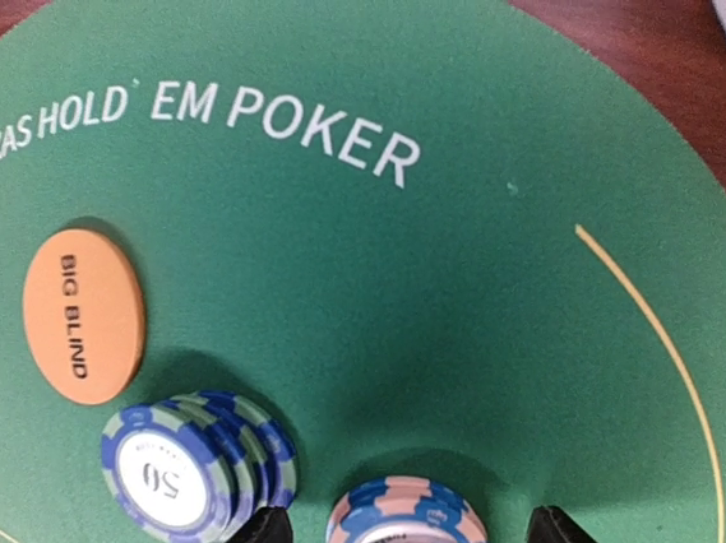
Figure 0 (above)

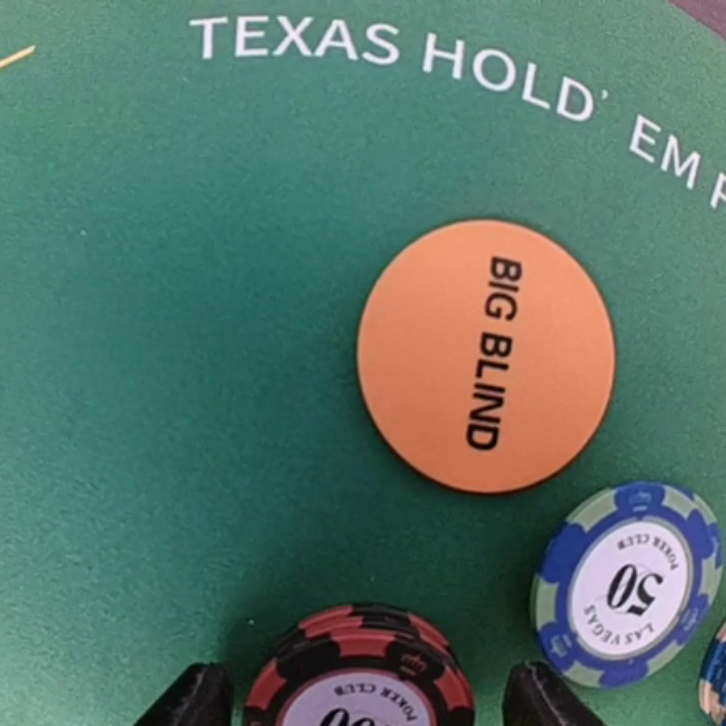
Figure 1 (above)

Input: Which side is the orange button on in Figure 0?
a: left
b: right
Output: a
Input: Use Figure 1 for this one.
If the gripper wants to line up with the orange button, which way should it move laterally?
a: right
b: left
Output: a
